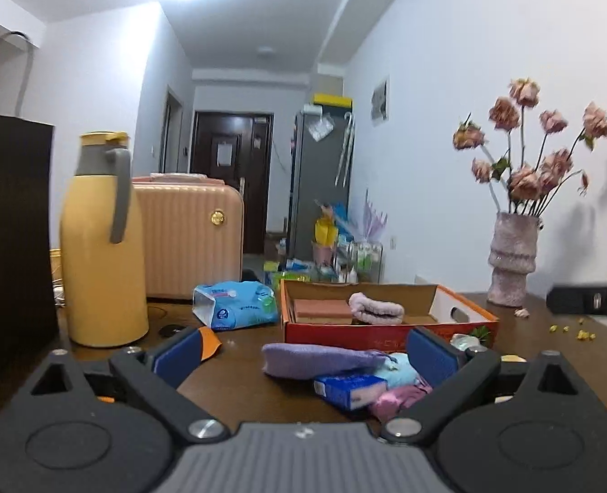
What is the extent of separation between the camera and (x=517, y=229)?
72.2cm

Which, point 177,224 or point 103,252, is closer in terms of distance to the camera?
point 103,252

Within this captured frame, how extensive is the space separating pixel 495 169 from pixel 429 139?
110.6 cm

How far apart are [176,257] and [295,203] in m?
2.71

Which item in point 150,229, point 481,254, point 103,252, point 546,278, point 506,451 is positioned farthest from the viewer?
point 481,254

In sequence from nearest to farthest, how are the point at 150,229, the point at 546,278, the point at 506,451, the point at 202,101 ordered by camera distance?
1. the point at 506,451
2. the point at 150,229
3. the point at 546,278
4. the point at 202,101

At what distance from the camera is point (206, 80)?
4436mm

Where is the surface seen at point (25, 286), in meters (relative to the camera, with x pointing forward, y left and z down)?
(0.351, 0.389, 0.056)

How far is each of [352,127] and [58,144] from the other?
113.37 inches

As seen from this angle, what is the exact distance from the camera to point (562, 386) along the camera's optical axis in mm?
67

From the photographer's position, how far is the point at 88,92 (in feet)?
7.85

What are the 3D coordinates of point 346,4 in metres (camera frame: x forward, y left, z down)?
(2.249, -0.351, -1.990)

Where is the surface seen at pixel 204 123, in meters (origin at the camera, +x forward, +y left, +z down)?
(4.716, 1.491, -1.851)

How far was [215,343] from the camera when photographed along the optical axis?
476mm

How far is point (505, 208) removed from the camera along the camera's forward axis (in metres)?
1.09

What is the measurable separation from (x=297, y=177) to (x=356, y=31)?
157.0cm

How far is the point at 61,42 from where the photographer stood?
225.1 cm

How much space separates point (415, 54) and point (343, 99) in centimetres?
156.5

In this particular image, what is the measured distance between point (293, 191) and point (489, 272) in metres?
2.39

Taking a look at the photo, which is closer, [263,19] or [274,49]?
[263,19]

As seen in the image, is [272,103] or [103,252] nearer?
[103,252]

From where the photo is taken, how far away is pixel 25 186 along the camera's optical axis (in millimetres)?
342

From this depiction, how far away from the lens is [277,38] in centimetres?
331.6
